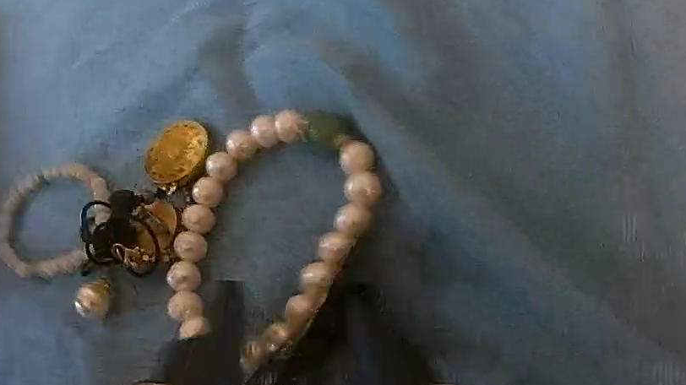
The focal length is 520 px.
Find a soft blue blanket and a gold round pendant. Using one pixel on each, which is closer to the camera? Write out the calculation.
Soft blue blanket: pixel (672, 154), depth ≈ 10.7 cm
Gold round pendant: pixel (174, 157), depth ≈ 17.3 cm
Compare the depths: 10.7 < 17.3
Answer: soft blue blanket
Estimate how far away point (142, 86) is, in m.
0.202
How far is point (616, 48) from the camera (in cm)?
12.6
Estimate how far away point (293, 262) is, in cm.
14.0
